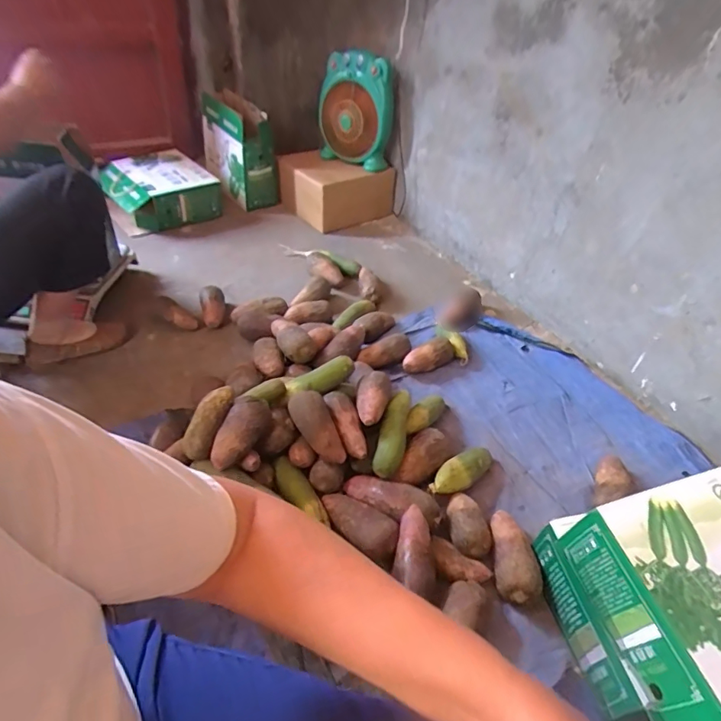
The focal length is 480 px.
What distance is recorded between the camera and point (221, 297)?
53.70 inches

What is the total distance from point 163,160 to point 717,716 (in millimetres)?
2132

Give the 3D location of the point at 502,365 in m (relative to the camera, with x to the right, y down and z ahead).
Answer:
(0.387, 0.014, 1.307)

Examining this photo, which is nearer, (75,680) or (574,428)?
(75,680)

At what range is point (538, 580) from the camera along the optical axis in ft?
2.704

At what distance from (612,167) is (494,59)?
1.526 feet

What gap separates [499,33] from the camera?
122.5 cm

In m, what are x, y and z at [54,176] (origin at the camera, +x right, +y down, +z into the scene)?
(-0.576, -0.347, 0.900)

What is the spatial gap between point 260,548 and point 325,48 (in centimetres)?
207.8

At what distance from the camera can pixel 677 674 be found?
57.7 cm

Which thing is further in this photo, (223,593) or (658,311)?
(658,311)

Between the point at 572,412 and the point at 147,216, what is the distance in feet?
4.657

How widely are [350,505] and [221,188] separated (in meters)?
1.333

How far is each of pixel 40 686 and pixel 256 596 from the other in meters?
0.133

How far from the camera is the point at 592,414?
1188 mm

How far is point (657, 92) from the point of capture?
0.988m

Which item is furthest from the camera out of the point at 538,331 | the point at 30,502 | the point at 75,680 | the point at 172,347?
the point at 538,331

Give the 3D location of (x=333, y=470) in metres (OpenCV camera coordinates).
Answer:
(-0.054, 0.221, 0.956)

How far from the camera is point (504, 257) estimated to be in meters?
1.530

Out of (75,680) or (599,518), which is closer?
(75,680)

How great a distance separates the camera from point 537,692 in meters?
0.277

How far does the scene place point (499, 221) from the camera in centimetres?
148.9

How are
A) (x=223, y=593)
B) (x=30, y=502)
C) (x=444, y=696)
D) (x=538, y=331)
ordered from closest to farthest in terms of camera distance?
(x=30, y=502) → (x=444, y=696) → (x=223, y=593) → (x=538, y=331)
